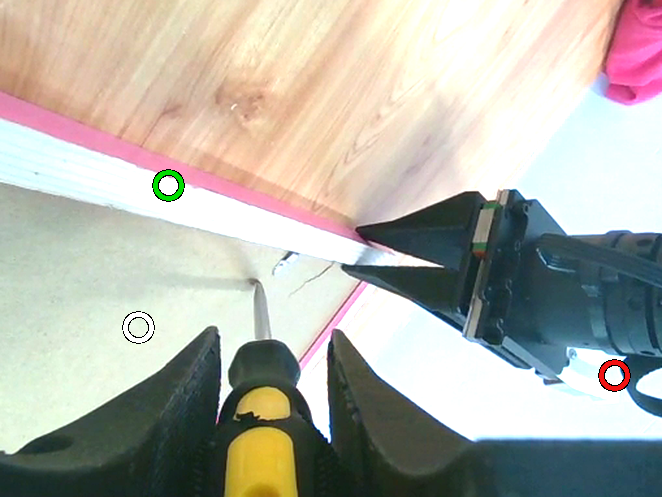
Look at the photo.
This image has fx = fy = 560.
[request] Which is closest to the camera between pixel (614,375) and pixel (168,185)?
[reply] Pixel (168,185), I think.
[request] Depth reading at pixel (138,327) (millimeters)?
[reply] Close to 227 mm.
